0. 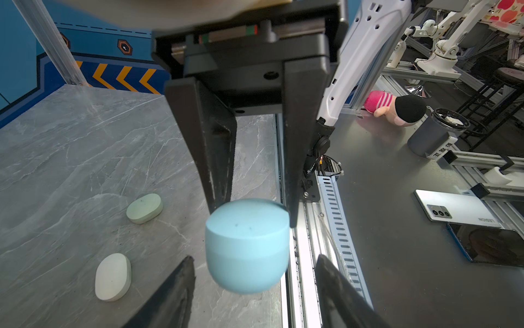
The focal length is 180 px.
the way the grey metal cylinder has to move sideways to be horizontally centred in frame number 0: left.
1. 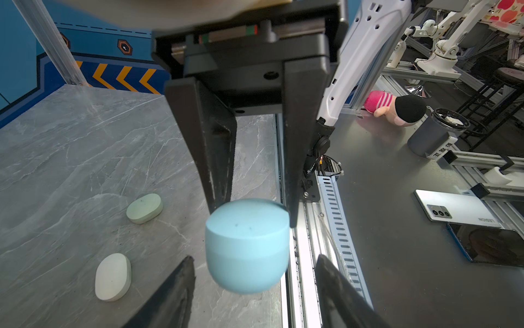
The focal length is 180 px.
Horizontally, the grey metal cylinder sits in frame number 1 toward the right.
